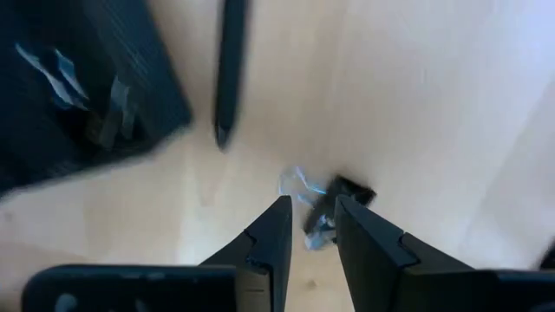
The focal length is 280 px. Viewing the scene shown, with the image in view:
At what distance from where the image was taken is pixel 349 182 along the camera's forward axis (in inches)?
5.25

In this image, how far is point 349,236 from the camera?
0.07 m

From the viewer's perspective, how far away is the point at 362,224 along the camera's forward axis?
78mm

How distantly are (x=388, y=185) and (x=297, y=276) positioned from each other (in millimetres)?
71

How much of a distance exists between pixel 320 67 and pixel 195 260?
0.12m

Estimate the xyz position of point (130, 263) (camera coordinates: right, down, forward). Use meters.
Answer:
(-0.085, 0.060, 0.159)

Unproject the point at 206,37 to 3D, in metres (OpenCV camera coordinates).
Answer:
(-0.029, -0.049, 0.112)

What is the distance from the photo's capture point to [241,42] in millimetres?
109

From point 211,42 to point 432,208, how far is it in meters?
0.13

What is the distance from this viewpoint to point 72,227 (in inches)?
5.79

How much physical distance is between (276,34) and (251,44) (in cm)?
1.1

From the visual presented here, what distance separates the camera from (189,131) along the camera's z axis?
127 mm

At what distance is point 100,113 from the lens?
0.11m

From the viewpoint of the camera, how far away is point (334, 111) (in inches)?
4.77

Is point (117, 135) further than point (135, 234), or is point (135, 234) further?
point (135, 234)

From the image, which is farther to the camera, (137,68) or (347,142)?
(347,142)

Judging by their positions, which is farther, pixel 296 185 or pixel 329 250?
pixel 296 185

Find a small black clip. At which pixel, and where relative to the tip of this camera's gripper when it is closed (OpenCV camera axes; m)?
[348, 188], offset (0.022, -0.005, 0.024)

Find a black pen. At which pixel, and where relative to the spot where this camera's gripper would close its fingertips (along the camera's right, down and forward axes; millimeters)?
(231, 70), offset (-30, -55, 3)
